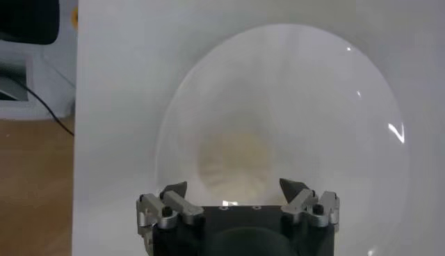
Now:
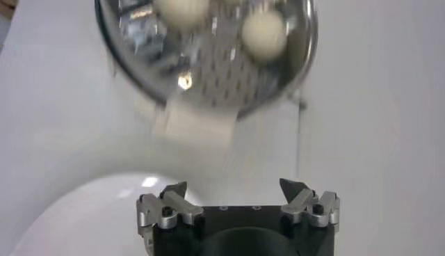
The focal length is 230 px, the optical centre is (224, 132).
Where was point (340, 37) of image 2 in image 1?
out of view
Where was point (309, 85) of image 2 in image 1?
out of view
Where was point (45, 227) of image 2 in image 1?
[190, 104]
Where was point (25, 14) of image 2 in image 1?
out of view
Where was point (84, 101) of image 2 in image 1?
out of view
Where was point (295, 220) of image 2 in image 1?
on the gripper
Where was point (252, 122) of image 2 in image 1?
out of view
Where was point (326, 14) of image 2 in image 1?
out of view
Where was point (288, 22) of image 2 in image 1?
out of view
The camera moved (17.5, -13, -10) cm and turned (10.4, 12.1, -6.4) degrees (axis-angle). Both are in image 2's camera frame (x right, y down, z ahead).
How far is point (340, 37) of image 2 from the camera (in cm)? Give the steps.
Same point in image 1: out of view, so can't triangulate
Depth ≈ 54.6 cm
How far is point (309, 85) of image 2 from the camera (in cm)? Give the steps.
Same point in image 1: out of view, so can't triangulate
Depth ≈ 58.9 cm
